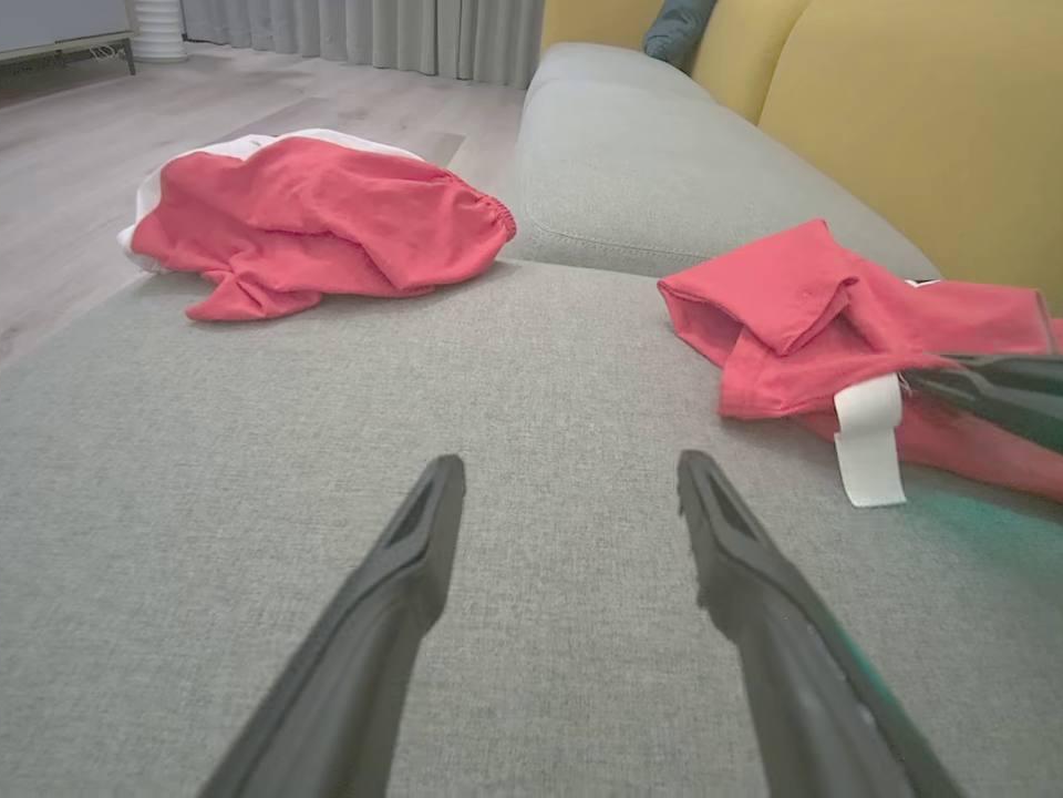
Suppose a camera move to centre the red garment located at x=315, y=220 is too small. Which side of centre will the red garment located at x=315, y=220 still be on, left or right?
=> left
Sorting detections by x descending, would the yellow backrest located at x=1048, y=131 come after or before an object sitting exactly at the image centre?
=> before
